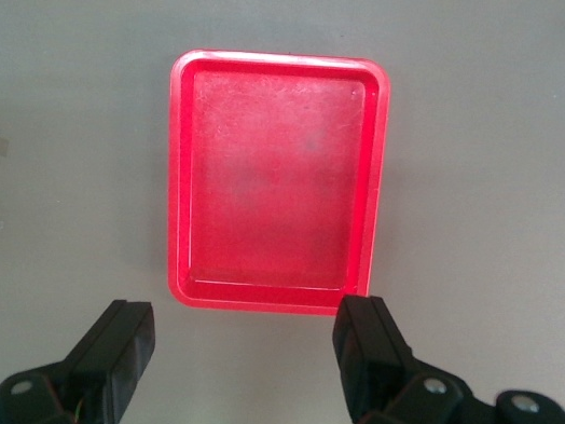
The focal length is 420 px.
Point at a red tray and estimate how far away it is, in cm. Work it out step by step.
Position in the image: (277, 135)
Edges: (266, 310), (281, 55)
Span in pixels = √((281 - 266)² + (310 - 55)²) = 255 px
Real span ≈ 33.0 cm
Distance from the camera = focal length · real span / span in pixels = 420 · 33.0 / 255 = 54.4 cm
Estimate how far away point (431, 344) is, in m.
0.591
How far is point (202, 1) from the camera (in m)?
0.510
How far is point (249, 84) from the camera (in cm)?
52.7
